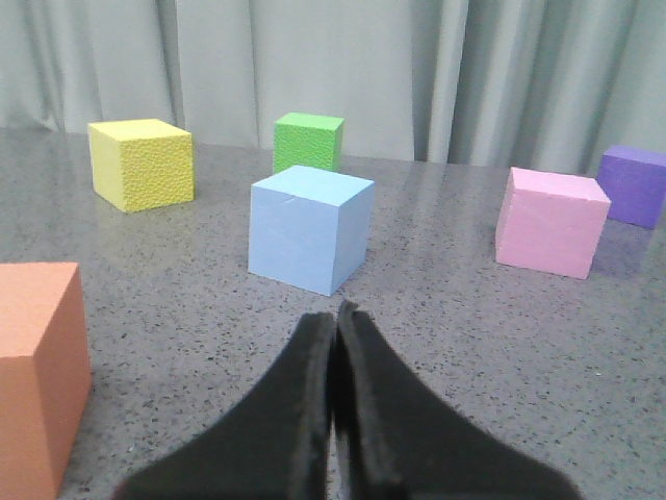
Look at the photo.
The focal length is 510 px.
width of the blue block @ (310, 213)? Round it.
=> 8 centimetres
which one closer to camera, the blue block @ (310, 213) or the pink cube @ (554, 214)?
=> the blue block
